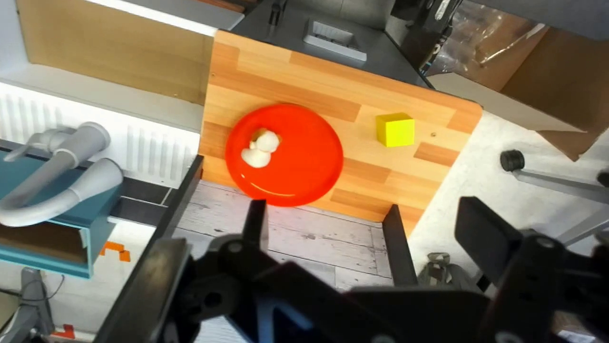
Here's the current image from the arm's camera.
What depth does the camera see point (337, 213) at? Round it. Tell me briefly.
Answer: Roughly 63 centimetres.
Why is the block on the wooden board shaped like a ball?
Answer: It isn't a ball; the block on the board is shaped like a cube.
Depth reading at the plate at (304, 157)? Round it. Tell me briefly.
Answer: About 56 centimetres.
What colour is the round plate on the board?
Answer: The round plate is red.
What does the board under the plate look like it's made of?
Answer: Wood, or a wood-look laminate
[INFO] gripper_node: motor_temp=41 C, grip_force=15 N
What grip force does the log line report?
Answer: The log line reports a grip force of 15 N.
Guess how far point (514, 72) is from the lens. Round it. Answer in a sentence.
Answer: That's 98 centimetres.
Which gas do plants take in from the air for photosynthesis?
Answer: Carbon dioxide
